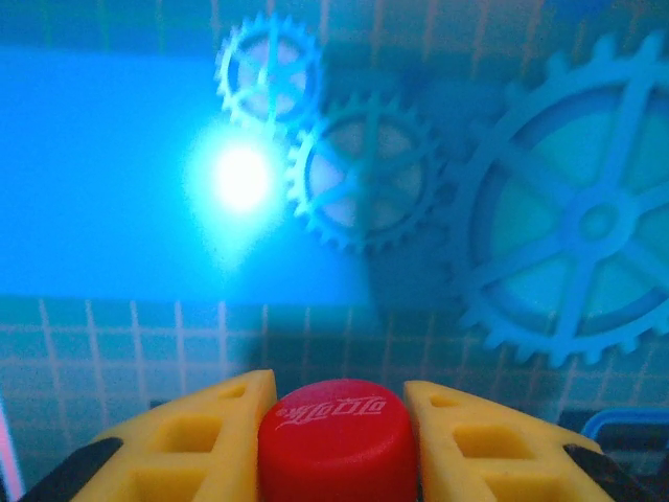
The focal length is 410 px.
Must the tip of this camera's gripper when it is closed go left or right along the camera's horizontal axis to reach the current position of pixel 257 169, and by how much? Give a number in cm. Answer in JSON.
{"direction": "left", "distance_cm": 6.1}

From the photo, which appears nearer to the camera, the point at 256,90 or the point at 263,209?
the point at 256,90

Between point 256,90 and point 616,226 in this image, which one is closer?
point 256,90

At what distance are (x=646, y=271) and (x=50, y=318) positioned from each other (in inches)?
20.82

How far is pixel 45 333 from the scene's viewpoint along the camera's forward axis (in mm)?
351

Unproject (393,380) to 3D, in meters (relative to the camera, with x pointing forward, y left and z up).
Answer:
(0.389, -0.057, -0.124)

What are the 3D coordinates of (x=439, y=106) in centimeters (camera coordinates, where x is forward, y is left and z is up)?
(30.8, -8.0, 11.0)

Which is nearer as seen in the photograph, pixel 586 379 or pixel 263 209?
pixel 263 209

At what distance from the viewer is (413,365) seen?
38.5cm

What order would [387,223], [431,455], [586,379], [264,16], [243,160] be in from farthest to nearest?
[586,379] > [387,223] > [243,160] > [264,16] > [431,455]

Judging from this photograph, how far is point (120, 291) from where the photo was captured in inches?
13.49

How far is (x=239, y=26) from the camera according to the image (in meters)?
0.282

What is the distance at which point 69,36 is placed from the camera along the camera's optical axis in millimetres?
277

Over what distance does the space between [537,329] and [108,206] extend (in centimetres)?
39.0

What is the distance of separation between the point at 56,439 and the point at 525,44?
536mm

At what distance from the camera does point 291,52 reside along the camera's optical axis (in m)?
0.290

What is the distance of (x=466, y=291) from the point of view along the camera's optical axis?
36.2 centimetres

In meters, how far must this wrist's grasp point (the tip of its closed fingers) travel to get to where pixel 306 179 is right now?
0.246

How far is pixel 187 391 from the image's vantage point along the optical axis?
38.0 centimetres

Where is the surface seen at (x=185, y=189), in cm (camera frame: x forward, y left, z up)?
(31.8, 11.7, 4.7)

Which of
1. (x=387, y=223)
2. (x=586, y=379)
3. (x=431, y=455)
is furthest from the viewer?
(x=586, y=379)

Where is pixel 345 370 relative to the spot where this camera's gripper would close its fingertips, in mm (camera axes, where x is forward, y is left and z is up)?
(290, -9, -79)

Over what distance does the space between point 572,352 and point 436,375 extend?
13.4 cm

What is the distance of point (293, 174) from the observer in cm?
31.9

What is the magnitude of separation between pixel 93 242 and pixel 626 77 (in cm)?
43.8

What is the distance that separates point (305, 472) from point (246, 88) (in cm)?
28.2

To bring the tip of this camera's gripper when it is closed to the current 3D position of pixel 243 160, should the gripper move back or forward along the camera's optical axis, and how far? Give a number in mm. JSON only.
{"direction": "forward", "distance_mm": 220}
